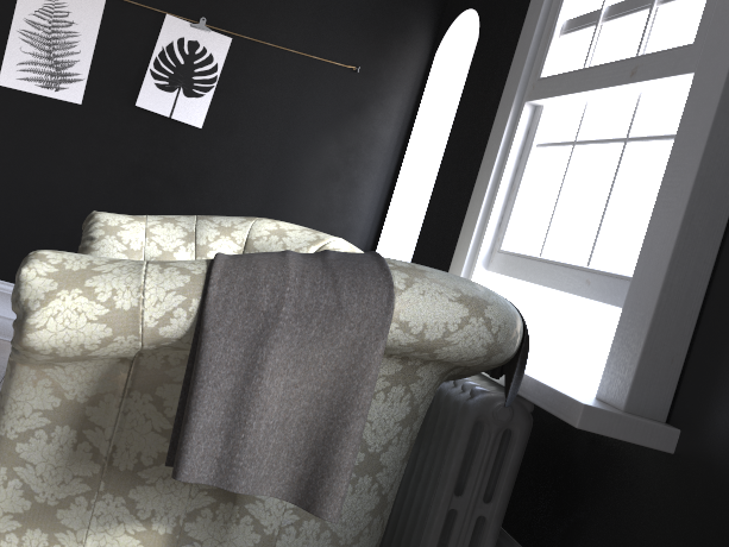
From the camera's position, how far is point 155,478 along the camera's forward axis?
2359 mm

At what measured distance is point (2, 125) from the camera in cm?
611

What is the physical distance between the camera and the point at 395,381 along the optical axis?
2.51m

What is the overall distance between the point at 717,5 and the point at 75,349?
200 cm

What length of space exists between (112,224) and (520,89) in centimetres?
183

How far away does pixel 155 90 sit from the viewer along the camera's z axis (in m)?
6.26

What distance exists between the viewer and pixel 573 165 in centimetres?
390

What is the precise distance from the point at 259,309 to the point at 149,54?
4.44 metres

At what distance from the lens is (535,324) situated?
15.1 feet

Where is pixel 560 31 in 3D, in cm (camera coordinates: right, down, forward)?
(80, -99, 428)

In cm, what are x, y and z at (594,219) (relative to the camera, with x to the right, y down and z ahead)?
(79, -19, 360)

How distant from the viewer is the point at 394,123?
6.60m

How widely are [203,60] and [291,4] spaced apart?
0.64m

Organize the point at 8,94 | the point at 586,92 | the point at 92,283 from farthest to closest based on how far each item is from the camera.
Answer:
1. the point at 8,94
2. the point at 586,92
3. the point at 92,283

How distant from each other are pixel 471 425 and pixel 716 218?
98cm

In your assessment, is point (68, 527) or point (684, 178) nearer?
point (68, 527)

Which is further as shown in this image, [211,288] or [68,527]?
[68,527]

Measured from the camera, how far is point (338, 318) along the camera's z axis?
221 cm

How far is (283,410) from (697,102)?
1.51m

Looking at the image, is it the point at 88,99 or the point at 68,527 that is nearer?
the point at 68,527

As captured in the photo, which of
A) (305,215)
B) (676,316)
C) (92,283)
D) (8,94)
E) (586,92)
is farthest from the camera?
(305,215)

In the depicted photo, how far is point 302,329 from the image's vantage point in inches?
86.1

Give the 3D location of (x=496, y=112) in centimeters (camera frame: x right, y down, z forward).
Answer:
(64, -77, 505)
